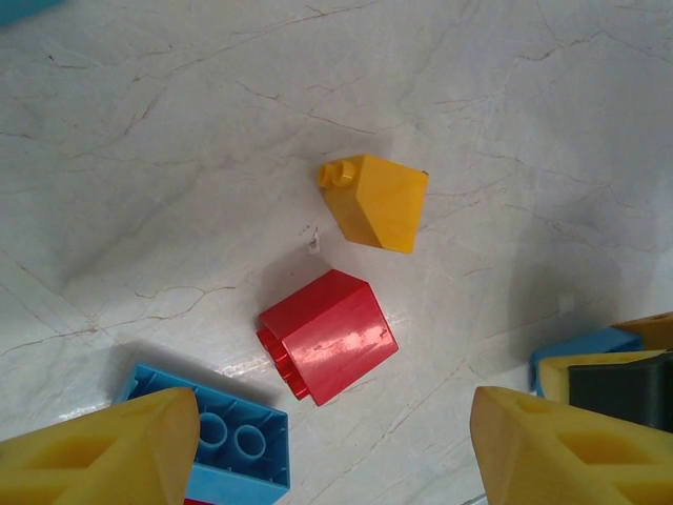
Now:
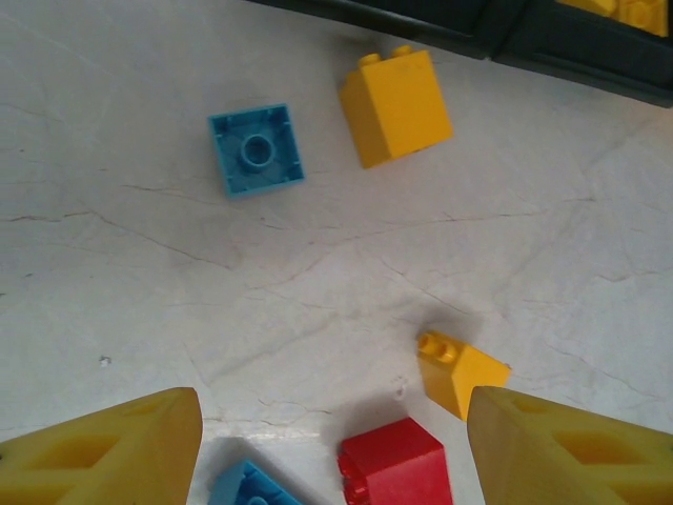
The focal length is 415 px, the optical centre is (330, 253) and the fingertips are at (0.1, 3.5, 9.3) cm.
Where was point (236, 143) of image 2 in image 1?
out of view
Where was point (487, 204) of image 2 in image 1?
out of view
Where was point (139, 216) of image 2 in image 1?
out of view
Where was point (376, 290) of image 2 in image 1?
[247, 126]
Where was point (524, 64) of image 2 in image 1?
out of view
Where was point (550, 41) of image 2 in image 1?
out of view
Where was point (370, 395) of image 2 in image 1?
[278, 255]
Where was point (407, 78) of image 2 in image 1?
out of view
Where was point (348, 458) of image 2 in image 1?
[266, 329]
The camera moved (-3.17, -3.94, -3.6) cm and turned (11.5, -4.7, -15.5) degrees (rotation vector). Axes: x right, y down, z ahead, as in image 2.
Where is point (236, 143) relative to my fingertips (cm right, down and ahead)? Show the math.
Match in image 1: out of view, so can't triangulate
Depth ≈ 16.6 cm
Right of the camera = (x − centre x) × depth / focal length = (236 − 330) × 16.6 / 415 = -3.8 cm
Down from the camera = (y − centre y) × depth / focal length = (143 − 253) × 16.6 / 415 = -4.4 cm
Offset = (right, down, depth) − fingertips = (-3.8, -4.4, 16.6) − (0.1, 3.5, 9.3) = (-3.9, -7.9, 7.3) cm
Would closing now pinch that exact spot? no
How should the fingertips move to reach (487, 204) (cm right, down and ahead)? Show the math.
Match in image 1: out of view, so can't triangulate
Depth ≈ 22.0 cm
Right of the camera = (x − centre x) × depth / focal length = (487 − 330) × 22.0 / 415 = 8.3 cm
Down from the camera = (y − centre y) × depth / focal length = (204 − 253) × 22.0 / 415 = -2.6 cm
Offset = (right, down, depth) − fingertips = (8.3, -2.6, 22.0) − (0.1, 3.5, 9.3) = (8.2, -6.1, 12.7) cm
Would closing now pinch that exact spot? no
